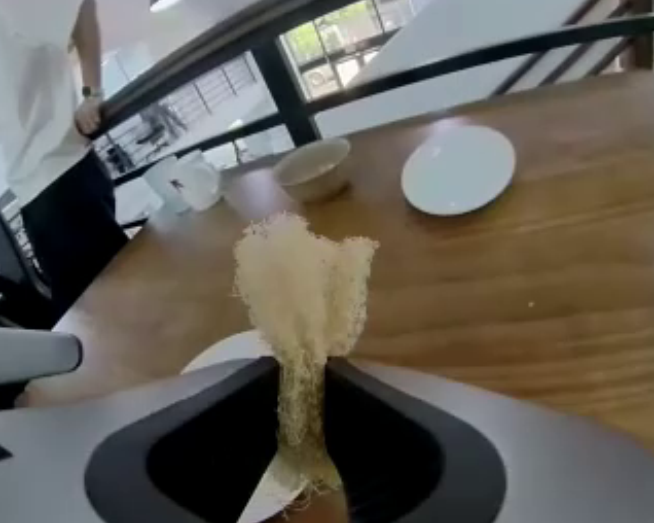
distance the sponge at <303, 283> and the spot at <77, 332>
0.49 m
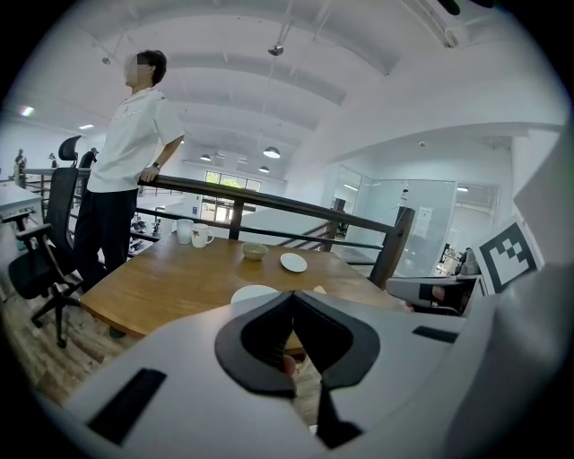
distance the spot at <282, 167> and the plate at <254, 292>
5.24 m
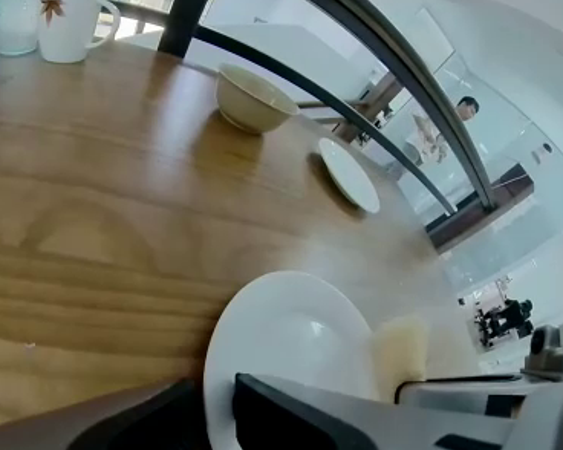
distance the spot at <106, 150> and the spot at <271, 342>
0.18 m
